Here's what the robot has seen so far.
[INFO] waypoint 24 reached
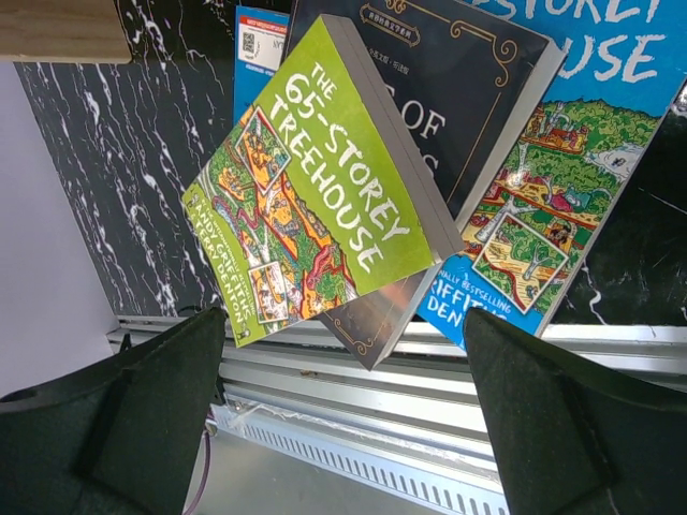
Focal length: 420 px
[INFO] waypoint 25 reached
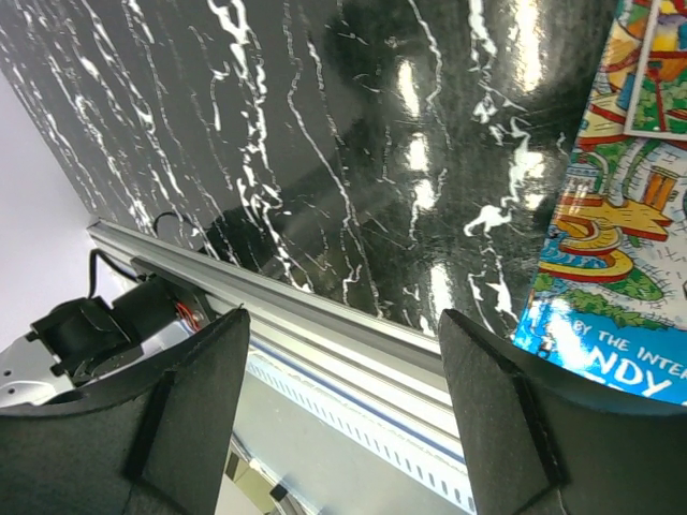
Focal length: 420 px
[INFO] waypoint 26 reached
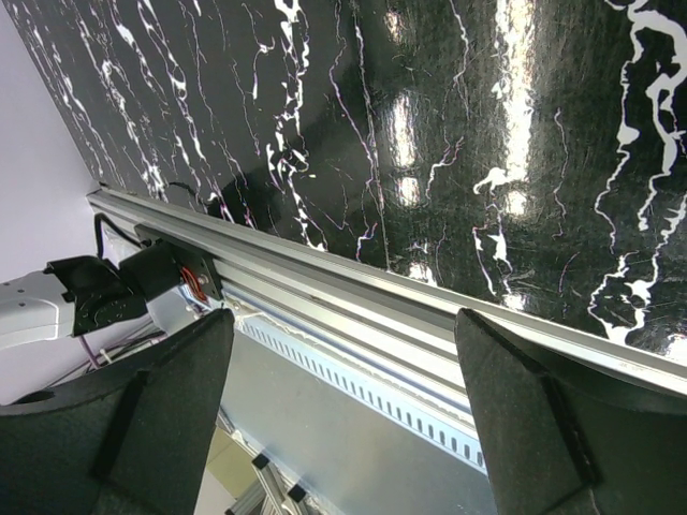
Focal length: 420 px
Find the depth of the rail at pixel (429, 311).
Estimated at 28.6 centimeters.
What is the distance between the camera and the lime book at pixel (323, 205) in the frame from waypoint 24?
22.7 centimeters or so.
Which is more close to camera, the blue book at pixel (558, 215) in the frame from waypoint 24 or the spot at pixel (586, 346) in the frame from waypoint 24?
Going with the blue book at pixel (558, 215) in the frame from waypoint 24.
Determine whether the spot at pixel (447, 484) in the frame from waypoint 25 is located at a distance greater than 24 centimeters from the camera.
Yes.
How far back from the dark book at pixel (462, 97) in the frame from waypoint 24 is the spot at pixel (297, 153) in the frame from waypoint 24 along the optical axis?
Close to 5.1 centimeters.
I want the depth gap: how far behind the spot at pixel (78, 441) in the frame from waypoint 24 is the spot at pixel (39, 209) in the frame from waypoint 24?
The spot at pixel (39, 209) in the frame from waypoint 24 sits 67.0 centimeters further back.
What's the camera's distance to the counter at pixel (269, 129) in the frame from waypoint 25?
It's 22.7 centimeters away.
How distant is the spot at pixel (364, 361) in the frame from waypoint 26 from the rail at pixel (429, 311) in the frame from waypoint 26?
Around 10.7 centimeters, point to point.
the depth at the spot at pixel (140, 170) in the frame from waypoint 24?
That's 50.2 centimeters.
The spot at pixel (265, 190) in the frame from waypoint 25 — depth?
The spot at pixel (265, 190) in the frame from waypoint 25 sits about 26.3 centimeters away.
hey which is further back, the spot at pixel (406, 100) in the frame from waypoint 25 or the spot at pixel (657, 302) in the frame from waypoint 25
The spot at pixel (406, 100) in the frame from waypoint 25 is farther.
